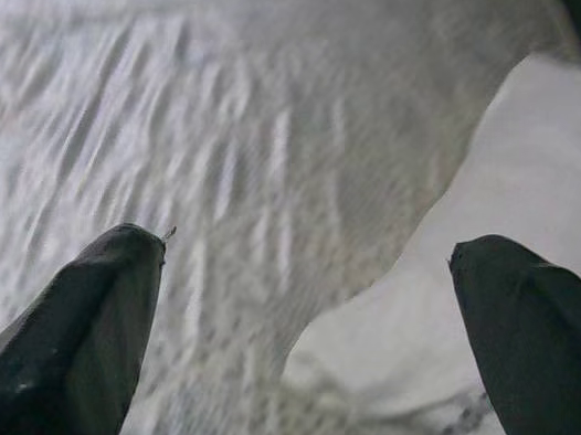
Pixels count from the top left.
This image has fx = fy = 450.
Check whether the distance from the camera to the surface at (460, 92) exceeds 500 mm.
yep
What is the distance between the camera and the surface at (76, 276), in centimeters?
6.9 cm
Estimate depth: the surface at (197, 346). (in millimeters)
360 mm
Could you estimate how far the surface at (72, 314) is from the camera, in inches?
2.4 in
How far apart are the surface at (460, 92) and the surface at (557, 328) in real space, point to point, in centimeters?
68.9 cm
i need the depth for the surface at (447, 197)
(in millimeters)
486 mm
